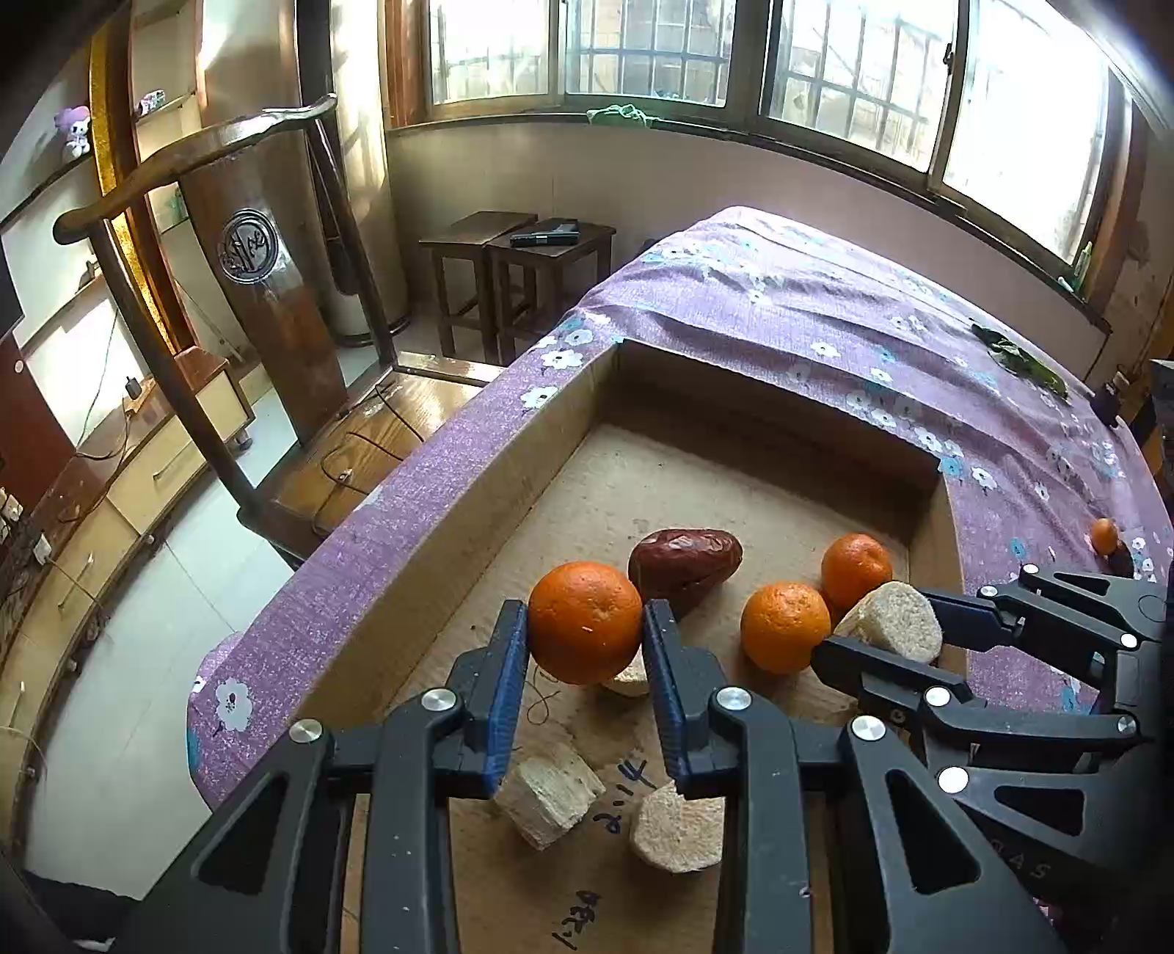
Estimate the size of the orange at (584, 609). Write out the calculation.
Real size ≈ 3.3 cm
Opposite edges: (584, 561), (584, 684)
Apparent size = 684 − 561 = 123 px
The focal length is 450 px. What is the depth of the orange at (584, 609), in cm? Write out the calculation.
Depth = focal length × real size / apparent size = 450 × 3.3 / 123 = 12.1 cm
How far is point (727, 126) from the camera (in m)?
0.993
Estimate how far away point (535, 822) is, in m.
0.099
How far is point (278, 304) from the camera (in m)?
0.469
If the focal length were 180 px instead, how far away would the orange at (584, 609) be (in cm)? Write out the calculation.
Depth = focal length × real size / apparent size = 180 × 3.3 / 123 = 4.8 cm
